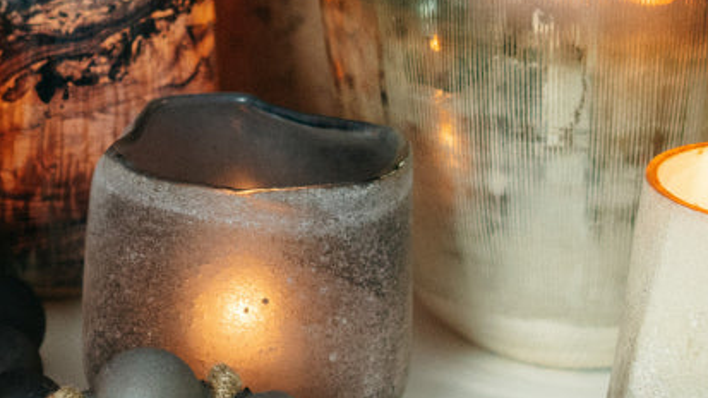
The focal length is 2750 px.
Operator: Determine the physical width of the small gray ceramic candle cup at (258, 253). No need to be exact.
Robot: 4 in
